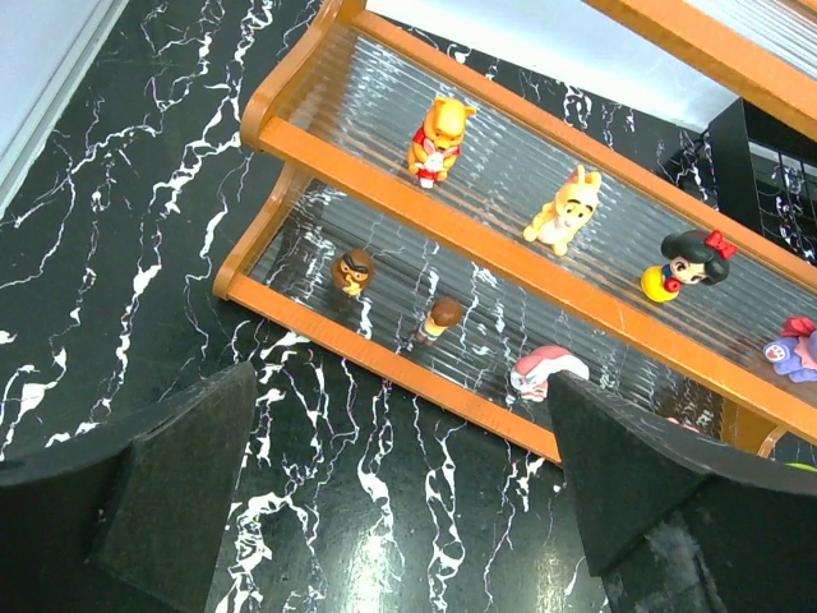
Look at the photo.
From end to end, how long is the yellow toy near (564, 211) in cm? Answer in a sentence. I'd put the yellow toy near (564, 211) at 5.1 cm.
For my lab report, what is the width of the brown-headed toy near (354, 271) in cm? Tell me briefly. Somewhere near 3.6 cm.
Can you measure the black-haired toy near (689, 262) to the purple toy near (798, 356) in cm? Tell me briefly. Looks like 10.7 cm.
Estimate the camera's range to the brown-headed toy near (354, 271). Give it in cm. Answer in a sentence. It's roughly 37.5 cm from the lens.
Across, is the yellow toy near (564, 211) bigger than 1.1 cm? Yes
